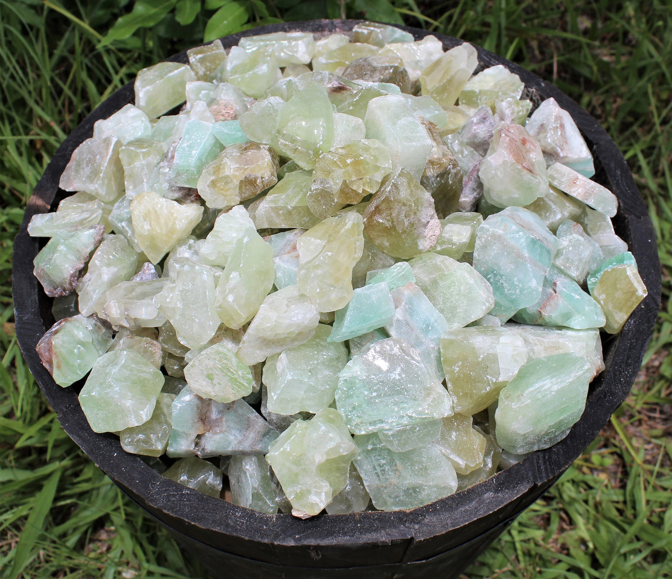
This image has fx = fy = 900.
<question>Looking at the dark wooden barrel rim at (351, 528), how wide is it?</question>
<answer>About 372 mm across.</answer>
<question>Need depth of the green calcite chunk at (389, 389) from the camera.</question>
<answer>562 mm.</answer>
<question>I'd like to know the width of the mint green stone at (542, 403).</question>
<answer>Approximately 47 mm.</answer>
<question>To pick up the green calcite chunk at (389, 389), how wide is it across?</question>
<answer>My estimate is 67 mm.</answer>
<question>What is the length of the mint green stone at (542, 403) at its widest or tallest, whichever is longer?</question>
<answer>It's about 76 mm long.</answer>
